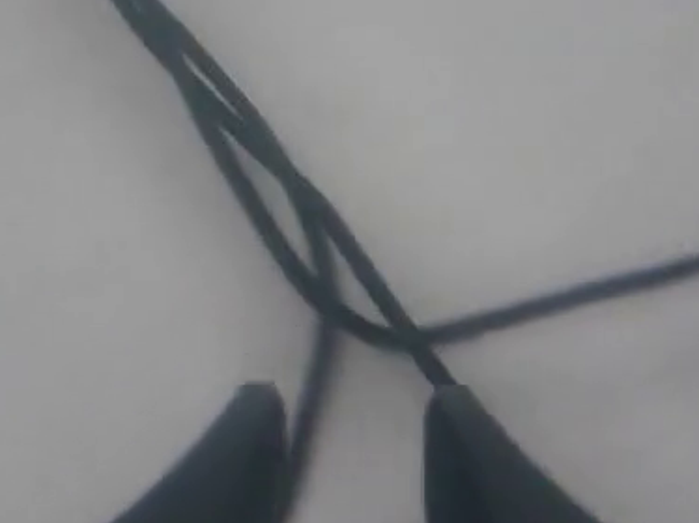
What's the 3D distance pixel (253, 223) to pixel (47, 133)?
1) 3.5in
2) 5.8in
1
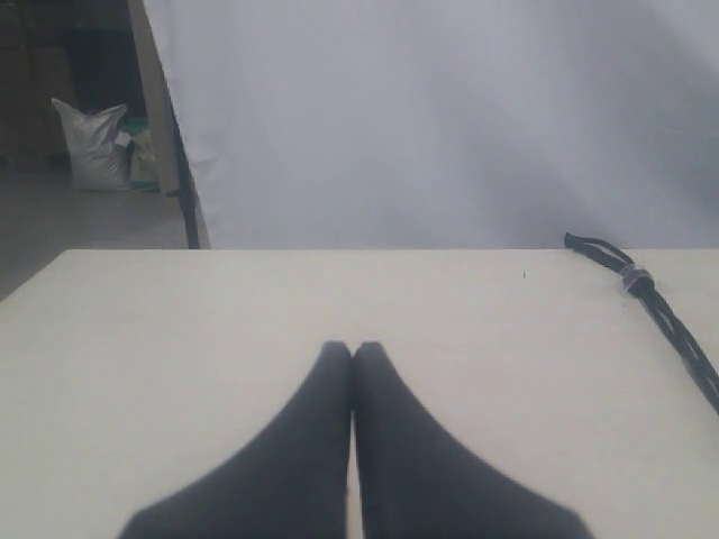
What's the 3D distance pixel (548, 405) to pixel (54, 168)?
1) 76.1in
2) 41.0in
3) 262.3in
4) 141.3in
4
